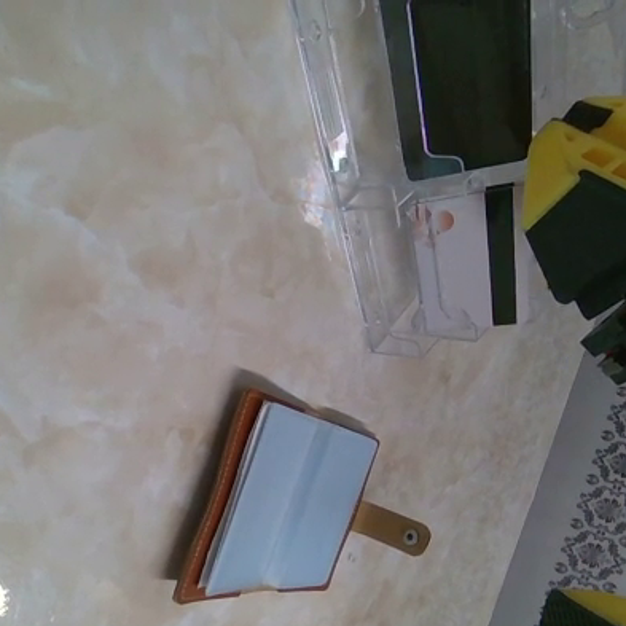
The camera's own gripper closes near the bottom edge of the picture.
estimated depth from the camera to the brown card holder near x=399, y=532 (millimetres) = 397
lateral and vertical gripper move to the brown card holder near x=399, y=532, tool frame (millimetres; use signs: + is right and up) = (107, -185)
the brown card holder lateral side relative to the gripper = right
